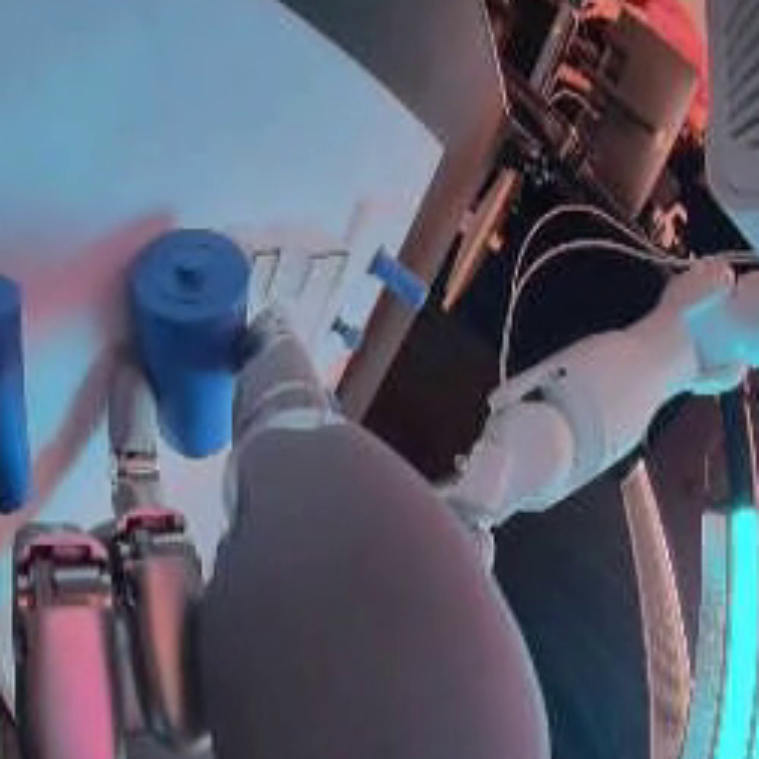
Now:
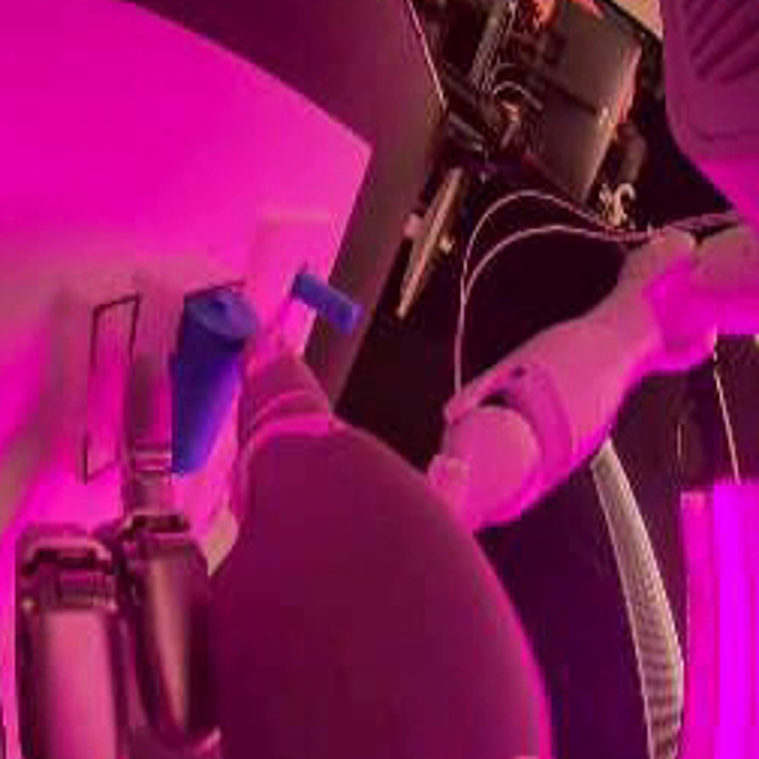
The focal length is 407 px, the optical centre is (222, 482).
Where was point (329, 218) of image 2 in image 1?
[404, 206]
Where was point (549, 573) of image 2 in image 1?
[573, 582]
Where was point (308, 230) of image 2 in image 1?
[388, 215]
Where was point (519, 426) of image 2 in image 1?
[558, 424]
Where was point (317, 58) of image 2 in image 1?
[412, 68]
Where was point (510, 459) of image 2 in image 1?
[546, 454]
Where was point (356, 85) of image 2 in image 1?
[438, 91]
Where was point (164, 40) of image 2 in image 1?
[315, 48]
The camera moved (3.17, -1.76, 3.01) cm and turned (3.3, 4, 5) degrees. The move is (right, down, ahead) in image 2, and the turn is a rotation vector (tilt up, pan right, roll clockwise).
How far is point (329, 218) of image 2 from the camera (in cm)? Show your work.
Same point in image 1: (404, 206)
Lens distortion: too large to triangulate
Depth by eye ≈ 26.3 cm
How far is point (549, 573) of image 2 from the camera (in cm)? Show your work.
Same point in image 1: (573, 582)
Lens distortion: too large to triangulate
Depth by eye ≈ 139.7 cm
